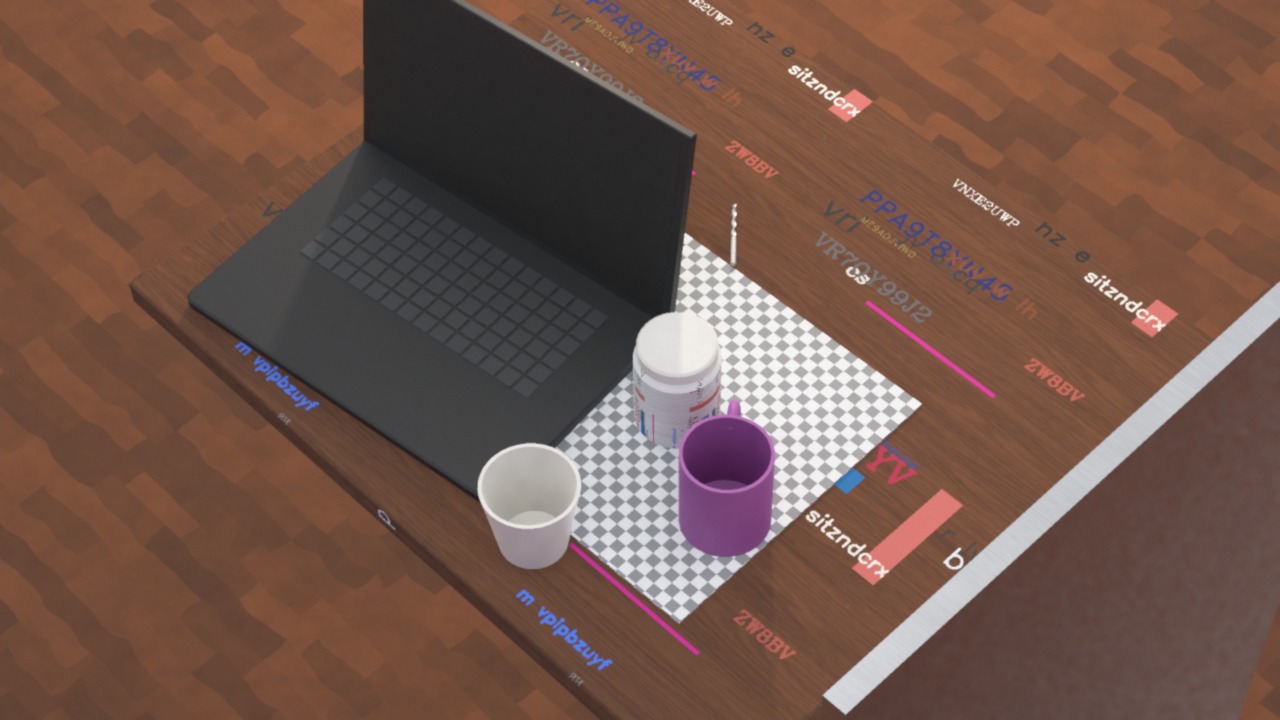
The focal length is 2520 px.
(1) Not the pixel distance, the real one: how far is the cup at pixel 530,502 from the jar at pixel 675,376?
A. 0.3 feet
B. 0.5 feet
C. 0.2 feet
D. 0.1 feet
Solution: B
(2) i need the depth for the laptop at pixel 468,244
A. 7.4 feet
B. 25.8 feet
C. 13.8 feet
D. 3.9 feet
Solution: A
(3) What's the camera depth reading for the jar at pixel 675,376?
A. 6.7 feet
B. 4.4 feet
Solution: A
(4) Not the pixel distance, the real one: how far is pixel 576,323 from the laptop at pixel 468,244?
A. 0.1 feet
B. 0.4 feet
C. 0.2 feet
D. 0.3 feet
Solution: B
(5) For this image, is the camera closer to pixel 576,323 or not, when compared with pixel 311,664?
A. No
B. Yes
Solution: B
(6) Guess how far the cup at pixel 530,502 is from the lens.
A. 6.8 feet
B. 11.2 feet
Solution: A
